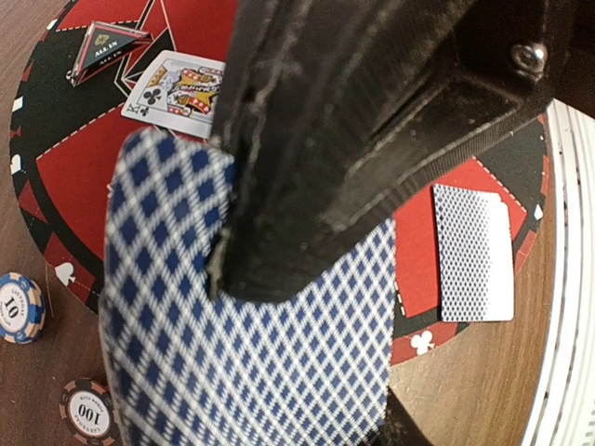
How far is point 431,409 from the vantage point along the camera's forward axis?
0.530 ft

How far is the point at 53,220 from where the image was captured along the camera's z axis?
0.485ft

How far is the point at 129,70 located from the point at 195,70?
0.168 ft

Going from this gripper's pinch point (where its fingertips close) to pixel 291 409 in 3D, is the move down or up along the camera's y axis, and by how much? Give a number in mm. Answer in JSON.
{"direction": "up", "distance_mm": 20}

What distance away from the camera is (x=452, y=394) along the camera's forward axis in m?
0.166

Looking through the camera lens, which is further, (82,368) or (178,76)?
(178,76)

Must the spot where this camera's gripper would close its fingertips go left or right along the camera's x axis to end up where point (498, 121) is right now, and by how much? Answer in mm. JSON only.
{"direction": "right", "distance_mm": 34}

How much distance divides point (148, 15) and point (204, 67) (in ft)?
0.293

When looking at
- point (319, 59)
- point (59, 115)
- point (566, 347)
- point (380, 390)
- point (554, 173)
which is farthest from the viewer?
point (554, 173)

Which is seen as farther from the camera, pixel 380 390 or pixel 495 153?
pixel 495 153

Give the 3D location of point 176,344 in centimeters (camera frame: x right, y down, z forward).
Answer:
(-1.9, 1.6, 4.1)

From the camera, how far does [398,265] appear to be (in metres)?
0.176

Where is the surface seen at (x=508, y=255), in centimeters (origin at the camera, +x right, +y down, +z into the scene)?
(14.2, 1.6, 18.9)

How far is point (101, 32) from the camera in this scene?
0.174m

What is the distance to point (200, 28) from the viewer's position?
19.6 cm

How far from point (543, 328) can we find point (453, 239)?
0.115 metres

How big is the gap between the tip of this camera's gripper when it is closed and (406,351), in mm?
93

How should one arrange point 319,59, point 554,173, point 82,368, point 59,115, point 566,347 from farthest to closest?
point 554,173 → point 566,347 → point 59,115 → point 82,368 → point 319,59

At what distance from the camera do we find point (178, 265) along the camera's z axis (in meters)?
0.038

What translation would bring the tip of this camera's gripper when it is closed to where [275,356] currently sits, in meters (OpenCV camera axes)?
(-0.006, -0.031, -0.042)

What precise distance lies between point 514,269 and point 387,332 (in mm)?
181

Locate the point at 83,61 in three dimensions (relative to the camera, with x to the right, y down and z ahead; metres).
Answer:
(-0.164, -0.125, 0.166)

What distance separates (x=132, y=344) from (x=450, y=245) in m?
0.186

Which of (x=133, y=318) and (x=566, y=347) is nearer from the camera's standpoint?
(x=133, y=318)

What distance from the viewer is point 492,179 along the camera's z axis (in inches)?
8.09

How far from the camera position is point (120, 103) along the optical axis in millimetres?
172

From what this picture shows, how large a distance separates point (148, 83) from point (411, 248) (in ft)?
0.666
